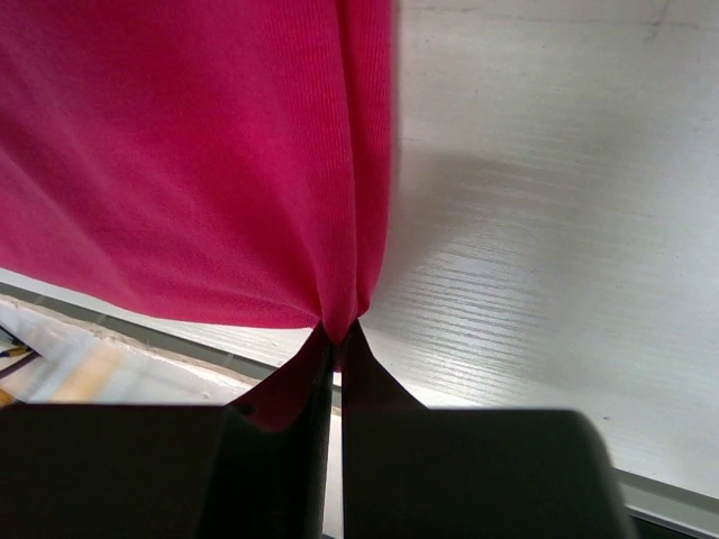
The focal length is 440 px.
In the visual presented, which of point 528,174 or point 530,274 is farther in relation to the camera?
point 530,274

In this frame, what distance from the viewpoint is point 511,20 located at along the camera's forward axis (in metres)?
0.07

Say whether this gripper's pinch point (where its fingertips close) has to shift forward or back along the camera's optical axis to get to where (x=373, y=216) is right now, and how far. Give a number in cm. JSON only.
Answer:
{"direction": "back", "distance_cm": 4.3}

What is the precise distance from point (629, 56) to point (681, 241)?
1.62 inches

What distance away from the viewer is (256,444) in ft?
0.14

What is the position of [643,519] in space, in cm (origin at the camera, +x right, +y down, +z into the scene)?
(13.2, 11.4, 20.3)

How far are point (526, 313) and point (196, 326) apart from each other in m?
0.16

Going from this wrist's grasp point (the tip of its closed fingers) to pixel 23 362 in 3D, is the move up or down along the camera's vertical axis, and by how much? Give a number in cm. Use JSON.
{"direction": "down", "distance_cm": 6.4}

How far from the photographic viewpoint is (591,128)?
0.250 feet

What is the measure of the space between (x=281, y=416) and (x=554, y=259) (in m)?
0.07

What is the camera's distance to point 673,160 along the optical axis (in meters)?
0.07

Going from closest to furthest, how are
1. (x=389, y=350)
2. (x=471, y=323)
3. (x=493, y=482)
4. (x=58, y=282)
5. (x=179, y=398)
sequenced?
(x=493, y=482) < (x=471, y=323) < (x=389, y=350) < (x=58, y=282) < (x=179, y=398)

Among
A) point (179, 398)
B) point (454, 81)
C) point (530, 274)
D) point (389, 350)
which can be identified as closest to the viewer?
point (454, 81)

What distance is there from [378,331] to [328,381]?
6.7cm

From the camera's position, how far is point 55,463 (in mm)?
31

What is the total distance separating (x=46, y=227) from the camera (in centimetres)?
16.8

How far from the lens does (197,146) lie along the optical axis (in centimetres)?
10.8

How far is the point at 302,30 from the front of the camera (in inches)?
3.04

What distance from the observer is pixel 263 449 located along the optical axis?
0.146ft

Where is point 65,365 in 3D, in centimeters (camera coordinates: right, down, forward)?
(-25.5, 7.7, 37.8)

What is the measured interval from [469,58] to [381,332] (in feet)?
0.33

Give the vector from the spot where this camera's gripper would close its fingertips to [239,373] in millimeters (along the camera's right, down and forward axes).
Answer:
(-59, 37, 91)

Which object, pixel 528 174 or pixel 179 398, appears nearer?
pixel 528 174

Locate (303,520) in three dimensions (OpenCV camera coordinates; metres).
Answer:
(-0.009, 0.039, 0.070)

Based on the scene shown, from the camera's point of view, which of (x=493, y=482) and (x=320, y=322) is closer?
(x=493, y=482)

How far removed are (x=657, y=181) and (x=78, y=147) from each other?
0.14 m

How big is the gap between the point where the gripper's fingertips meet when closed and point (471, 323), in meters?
0.04
